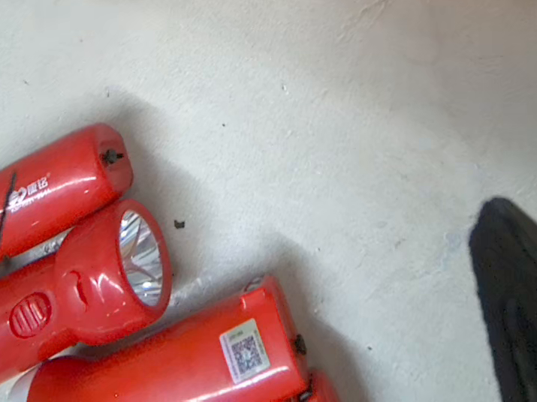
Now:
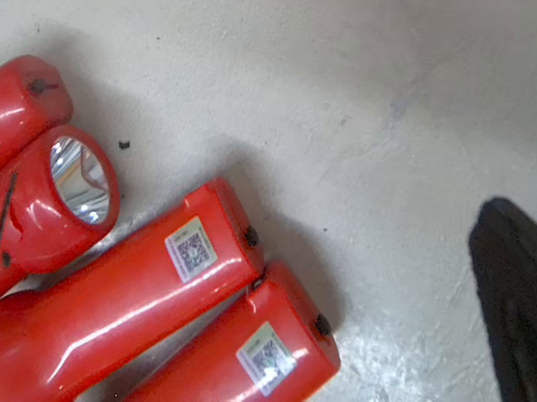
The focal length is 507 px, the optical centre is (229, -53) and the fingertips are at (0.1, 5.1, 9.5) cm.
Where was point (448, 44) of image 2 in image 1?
[508, 185]
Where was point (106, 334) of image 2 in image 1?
out of view
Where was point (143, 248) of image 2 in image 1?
[196, 339]
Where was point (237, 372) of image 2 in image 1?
out of view
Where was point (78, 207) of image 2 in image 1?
[138, 286]
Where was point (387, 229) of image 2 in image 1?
[432, 360]
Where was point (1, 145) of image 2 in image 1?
[70, 211]
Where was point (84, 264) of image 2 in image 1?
[134, 342]
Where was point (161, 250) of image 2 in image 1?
[214, 346]
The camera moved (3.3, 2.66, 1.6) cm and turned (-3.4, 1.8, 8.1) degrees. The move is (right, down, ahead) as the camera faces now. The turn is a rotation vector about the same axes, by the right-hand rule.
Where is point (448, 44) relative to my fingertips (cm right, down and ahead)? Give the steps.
Match in image 1: (508, 185)
Lens distortion: small, but non-square pixels can throw off triangulation
Estimated depth ~ 20.3 cm
Right of the camera ~ 8.8 cm
Down from the camera ~ 3.6 cm
From the fingertips = (right, down, depth) - fingertips = (8.8, 3.6, 20.3) - (0.1, 5.1, 9.5) = (8.7, -1.5, 10.8) cm
If I closed now, would that point be between the fingertips? no
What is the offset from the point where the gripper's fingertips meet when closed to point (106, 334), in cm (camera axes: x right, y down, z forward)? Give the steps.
Match in image 1: out of view, so can't triangulate
Estimated depth ~ 18.5 cm
Right of the camera ~ -4.5 cm
Down from the camera ~ 13.2 cm
From the fingertips = (right, down, depth) - fingertips = (-4.5, 13.2, 18.5) - (0.1, 5.1, 9.5) = (-4.6, 8.1, 9.0) cm
If I closed now, would that point be between the fingertips? no
